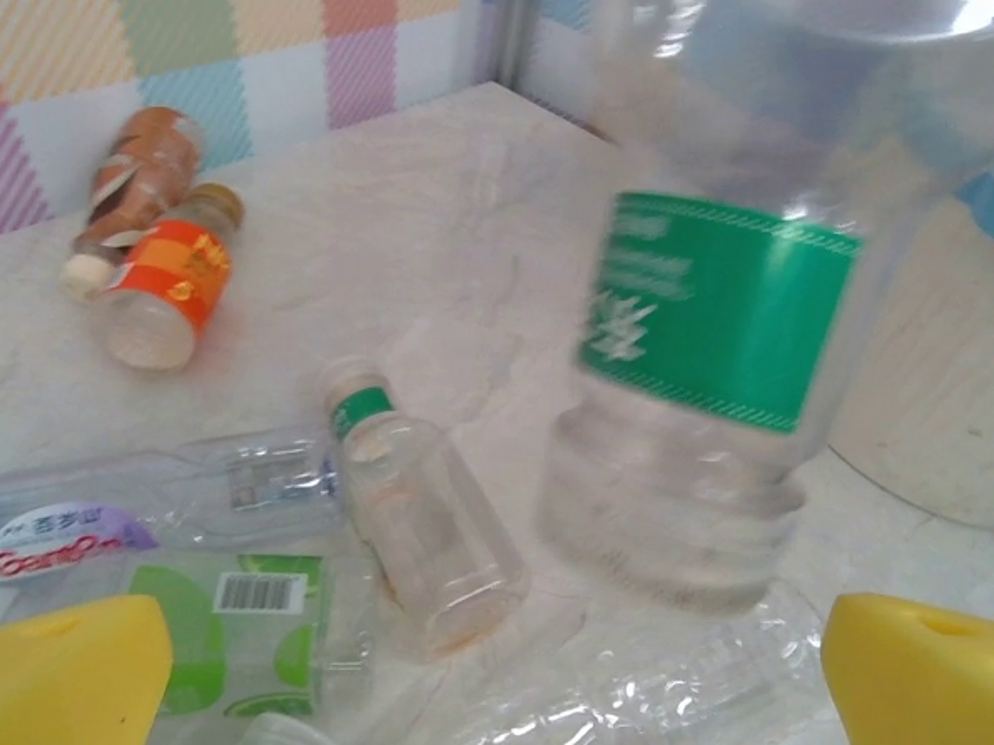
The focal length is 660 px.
If the image were rotated a full 360 degrees, which side would the green barcode label at pixel (241, 623) be on, left or right?
A. right B. left
=> B
Should someone who says the orange-labelled bottle at pixel (157, 289) appears left of the gripper in the wrist camera view be corrected?
A. no B. yes
=> A
If the gripper drifted off the green-and-white cap at pixel (361, 405) and ended up over the purple label at pixel (65, 542), which way did it drift, left or right?
A. right B. left
=> B
Suppose the green-and-white cap at pixel (361, 405) is pushed on its left side, camera view. Does it slide toward the orange-labelled bottle at pixel (157, 289)?
A. yes B. no
=> B
Which way, left or right, should the view swing so the shot moves off the green barcode label at pixel (241, 623) and onto the purple label at pixel (65, 542)?
A. right B. left
=> B
